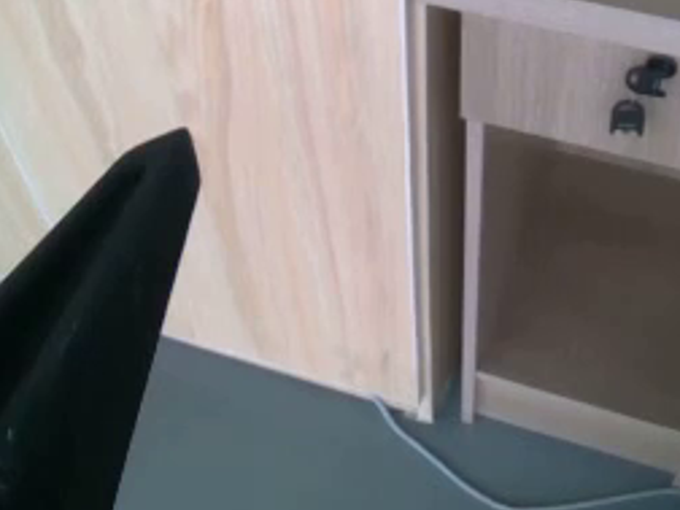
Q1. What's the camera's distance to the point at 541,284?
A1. 1010 mm

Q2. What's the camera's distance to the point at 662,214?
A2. 1047 mm

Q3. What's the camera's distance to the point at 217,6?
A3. 644 mm

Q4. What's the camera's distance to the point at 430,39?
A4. 608 mm

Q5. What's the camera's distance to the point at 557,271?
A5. 1020 mm

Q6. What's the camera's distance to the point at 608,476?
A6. 991 mm

